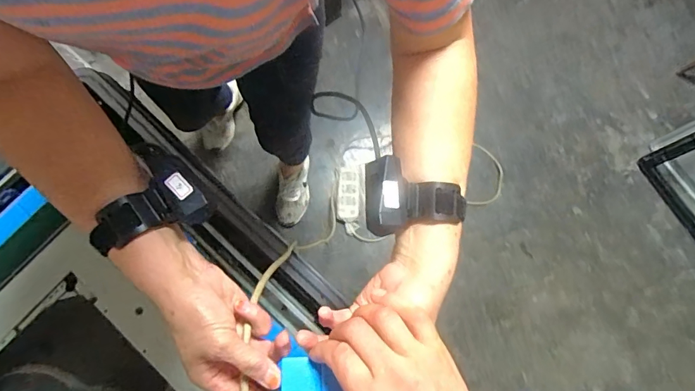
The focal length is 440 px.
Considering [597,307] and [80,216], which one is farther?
[597,307]

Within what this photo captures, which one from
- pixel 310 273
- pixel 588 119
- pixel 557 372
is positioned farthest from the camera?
pixel 588 119

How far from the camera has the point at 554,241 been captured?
1.448 metres

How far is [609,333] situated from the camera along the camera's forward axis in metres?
1.381

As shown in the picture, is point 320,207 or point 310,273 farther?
point 320,207

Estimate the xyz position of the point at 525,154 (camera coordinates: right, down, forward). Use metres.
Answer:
(0.617, -0.144, 1.507)

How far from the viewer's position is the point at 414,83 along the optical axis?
0.418m

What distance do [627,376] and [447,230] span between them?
1.319 metres

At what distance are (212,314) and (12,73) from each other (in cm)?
25.5

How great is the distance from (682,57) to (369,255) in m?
1.321

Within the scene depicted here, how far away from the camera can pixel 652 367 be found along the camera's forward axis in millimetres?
1362

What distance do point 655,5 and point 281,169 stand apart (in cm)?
145.9

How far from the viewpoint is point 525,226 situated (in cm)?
146.2

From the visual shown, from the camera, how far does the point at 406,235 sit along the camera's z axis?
40.6cm

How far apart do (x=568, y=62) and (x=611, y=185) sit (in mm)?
458

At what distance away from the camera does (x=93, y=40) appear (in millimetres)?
363

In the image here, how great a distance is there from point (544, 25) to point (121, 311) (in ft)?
5.206

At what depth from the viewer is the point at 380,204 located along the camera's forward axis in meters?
0.377

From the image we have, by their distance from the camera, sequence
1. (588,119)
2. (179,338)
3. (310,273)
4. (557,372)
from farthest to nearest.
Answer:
(588,119)
(557,372)
(310,273)
(179,338)

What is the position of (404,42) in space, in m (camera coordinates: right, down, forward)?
(0.056, -0.150, 0.428)

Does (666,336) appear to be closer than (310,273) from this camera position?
No

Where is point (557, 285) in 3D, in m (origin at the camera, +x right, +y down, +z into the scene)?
(0.688, 0.296, 1.427)

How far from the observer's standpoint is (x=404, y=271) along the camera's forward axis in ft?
1.285
